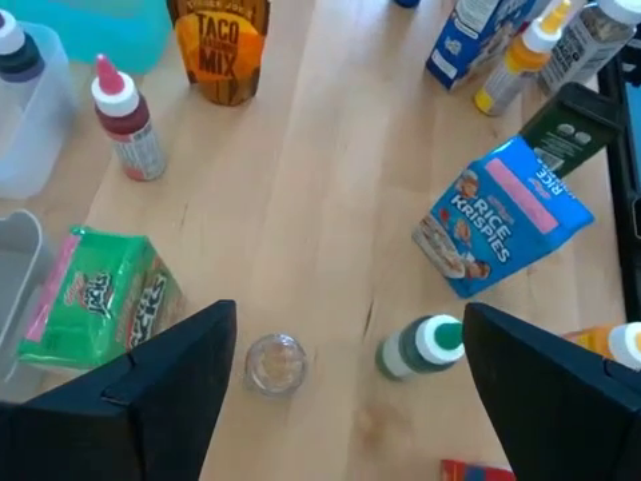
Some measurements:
Would you say the red-capped bottle located at 119,99 is left or right of the gripper? Left
Compute the lateral displacement of the brown taco-mix packet located at 219,26 from the center of the fingertips. 0.080 metres left
I'm trying to aim at the green-lidded jar located at 421,349 — tell me the sideways and up/down shift. 0.056 metres right, 0.090 metres down
How far forward is the green-lidded jar located at 421,349, measured from the fingertips along where the gripper points? 0.123 metres
How far does the hand need to go straight ahead to be even with the red-capped bottle located at 119,99? 0.201 metres
